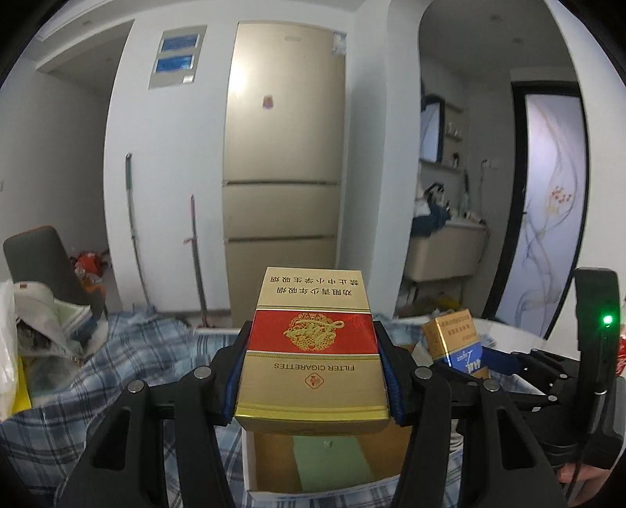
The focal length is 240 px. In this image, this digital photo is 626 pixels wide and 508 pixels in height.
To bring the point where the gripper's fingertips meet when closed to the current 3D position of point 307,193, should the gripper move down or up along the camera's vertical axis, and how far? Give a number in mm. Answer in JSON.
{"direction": "up", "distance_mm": 340}

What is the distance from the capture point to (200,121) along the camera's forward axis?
1169mm

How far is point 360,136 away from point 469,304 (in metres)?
1.761

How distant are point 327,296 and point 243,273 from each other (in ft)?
3.279

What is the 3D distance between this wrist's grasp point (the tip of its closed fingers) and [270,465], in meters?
0.177

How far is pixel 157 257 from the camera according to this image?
1.380 metres

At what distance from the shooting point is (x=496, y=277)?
63.35 inches

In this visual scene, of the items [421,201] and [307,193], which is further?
[421,201]

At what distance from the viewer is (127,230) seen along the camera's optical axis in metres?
1.255

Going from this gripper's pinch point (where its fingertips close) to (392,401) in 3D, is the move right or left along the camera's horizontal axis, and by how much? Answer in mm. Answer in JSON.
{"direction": "right", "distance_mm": 31}

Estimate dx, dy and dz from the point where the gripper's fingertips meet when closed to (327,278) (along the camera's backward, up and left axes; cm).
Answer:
(-1.1, 2.6, -0.9)

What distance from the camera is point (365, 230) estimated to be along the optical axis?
1.392m

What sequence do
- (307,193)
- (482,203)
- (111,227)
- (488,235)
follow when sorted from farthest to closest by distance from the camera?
1. (482,203)
2. (488,235)
3. (111,227)
4. (307,193)

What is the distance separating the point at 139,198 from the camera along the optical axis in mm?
1216

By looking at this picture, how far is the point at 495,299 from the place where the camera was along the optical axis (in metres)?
1.614

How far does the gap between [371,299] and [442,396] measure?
1419 mm

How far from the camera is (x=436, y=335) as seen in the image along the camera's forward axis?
17.1 centimetres

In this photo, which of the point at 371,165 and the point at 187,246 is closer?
the point at 371,165

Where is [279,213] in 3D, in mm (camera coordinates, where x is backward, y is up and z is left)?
(-1022, 215, 145)

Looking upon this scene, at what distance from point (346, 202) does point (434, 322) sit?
1.515 meters

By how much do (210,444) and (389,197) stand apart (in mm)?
1319

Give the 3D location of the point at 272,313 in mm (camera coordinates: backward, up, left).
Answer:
(-118, -25, 20)

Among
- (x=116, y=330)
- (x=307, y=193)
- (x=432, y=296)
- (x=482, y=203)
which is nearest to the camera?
(x=116, y=330)

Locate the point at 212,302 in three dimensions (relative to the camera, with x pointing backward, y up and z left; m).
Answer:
(-1.596, -0.277, 0.717)

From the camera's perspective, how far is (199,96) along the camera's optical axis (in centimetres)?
110.3

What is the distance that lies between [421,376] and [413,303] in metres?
2.143

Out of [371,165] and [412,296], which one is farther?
[412,296]
